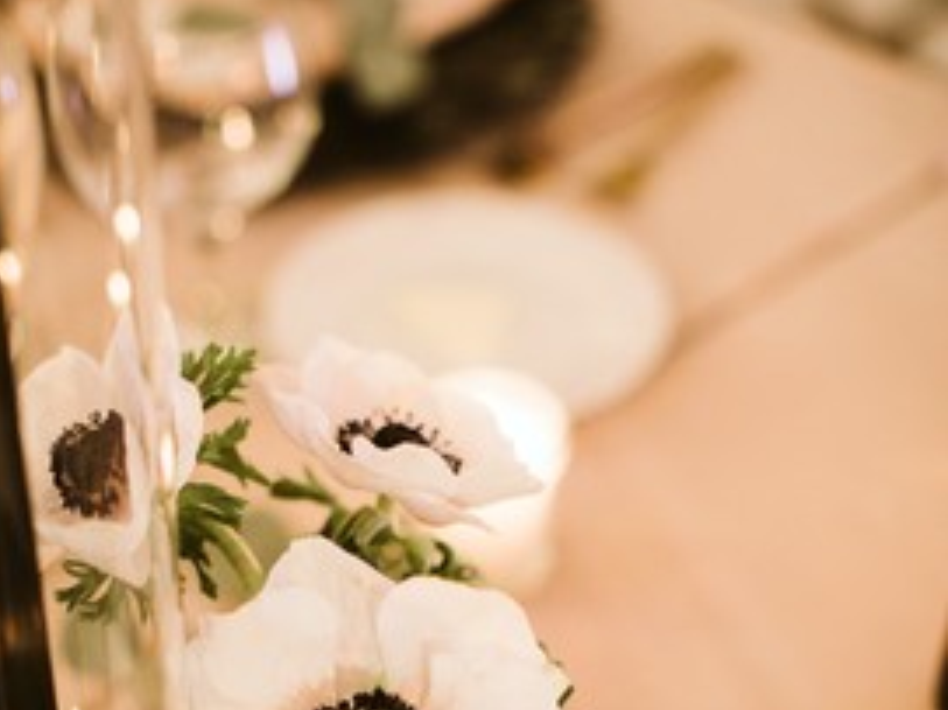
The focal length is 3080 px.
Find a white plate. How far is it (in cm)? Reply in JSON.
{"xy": [477, 292], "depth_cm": 126.2}
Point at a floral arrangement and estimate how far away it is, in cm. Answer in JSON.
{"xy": [323, 634], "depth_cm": 81.6}
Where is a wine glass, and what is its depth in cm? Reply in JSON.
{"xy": [225, 103], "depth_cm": 120.3}
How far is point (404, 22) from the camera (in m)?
1.295
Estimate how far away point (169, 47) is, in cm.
123.6
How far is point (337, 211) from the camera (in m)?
1.316
